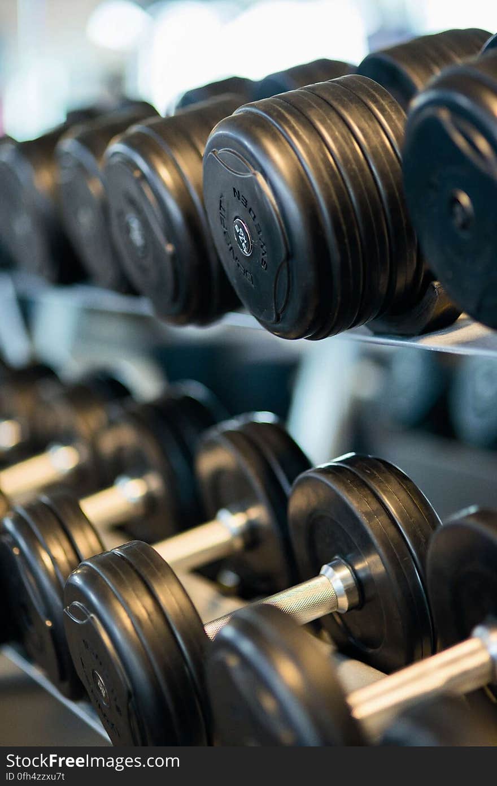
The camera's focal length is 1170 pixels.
Operator: Compute the depth of the black weight disc at x=362, y=207 in camera coordinates. Round it. Use a full sentence.
Robot: From where the picture was taken, the black weight disc at x=362, y=207 is about 33 in away.
Operator: Compute the depth of the dumbbell at x=174, y=640 in camera coordinates. Round it. Use a full sentence.
Robot: From where the picture was taken, the dumbbell at x=174, y=640 is about 35 in away.
Operator: Compute the depth of the black rubber weight plate at x=334, y=205 in camera coordinates. Round it. Use a full sentence.
Robot: From where the picture was taken, the black rubber weight plate at x=334, y=205 is about 33 in away.
Operator: Compute the depth of the knurled grip at x=293, y=603 in camera coordinates. Round it. Use a full sentence.
Robot: From where the picture was taken, the knurled grip at x=293, y=603 is about 37 in away.
